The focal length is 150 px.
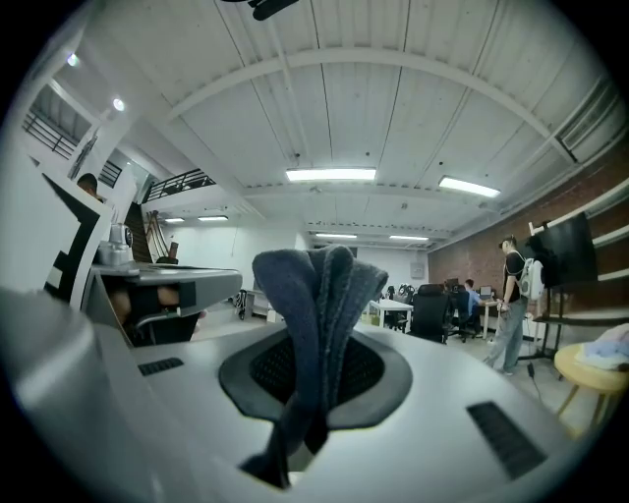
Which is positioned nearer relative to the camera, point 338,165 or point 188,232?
point 338,165

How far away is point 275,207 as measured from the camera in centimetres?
382.5

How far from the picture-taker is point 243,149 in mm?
1918

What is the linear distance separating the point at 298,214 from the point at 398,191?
8.814 feet

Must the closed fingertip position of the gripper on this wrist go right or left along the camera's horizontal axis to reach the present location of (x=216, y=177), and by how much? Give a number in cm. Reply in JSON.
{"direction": "left", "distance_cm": 184.9}

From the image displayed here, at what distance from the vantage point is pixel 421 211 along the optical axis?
320.4cm

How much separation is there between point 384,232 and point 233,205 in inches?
179.02

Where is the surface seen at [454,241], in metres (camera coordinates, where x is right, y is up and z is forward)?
(4.257, 0.193, 3.719)

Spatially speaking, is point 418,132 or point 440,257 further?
point 440,257

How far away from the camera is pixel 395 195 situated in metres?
2.431

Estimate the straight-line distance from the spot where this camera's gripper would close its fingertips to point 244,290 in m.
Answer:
3.787

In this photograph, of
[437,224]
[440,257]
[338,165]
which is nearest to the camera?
[338,165]

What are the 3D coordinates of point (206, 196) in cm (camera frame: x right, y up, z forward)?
(-289.1, 129.8, 318.4)

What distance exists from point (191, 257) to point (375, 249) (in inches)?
265.26

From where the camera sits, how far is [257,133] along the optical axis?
1636mm

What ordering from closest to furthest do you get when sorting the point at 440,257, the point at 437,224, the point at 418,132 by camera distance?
the point at 418,132 < the point at 437,224 < the point at 440,257

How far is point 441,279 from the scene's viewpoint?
4.242m

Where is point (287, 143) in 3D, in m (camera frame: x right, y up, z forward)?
(-0.450, 1.467, 1.834)

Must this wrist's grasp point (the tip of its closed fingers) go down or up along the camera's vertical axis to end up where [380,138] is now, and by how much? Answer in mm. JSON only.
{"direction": "up", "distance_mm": 1461}

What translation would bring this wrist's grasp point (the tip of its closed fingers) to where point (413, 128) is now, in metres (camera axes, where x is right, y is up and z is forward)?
(1.141, 1.493, 1.216)

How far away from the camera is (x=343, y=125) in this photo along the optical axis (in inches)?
58.52

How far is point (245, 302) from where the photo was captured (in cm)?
320.4

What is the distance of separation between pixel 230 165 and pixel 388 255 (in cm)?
550.5

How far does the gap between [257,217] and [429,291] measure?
4.542m

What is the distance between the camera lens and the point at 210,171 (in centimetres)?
208.2

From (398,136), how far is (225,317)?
434.4 centimetres

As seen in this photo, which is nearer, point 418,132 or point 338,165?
point 418,132
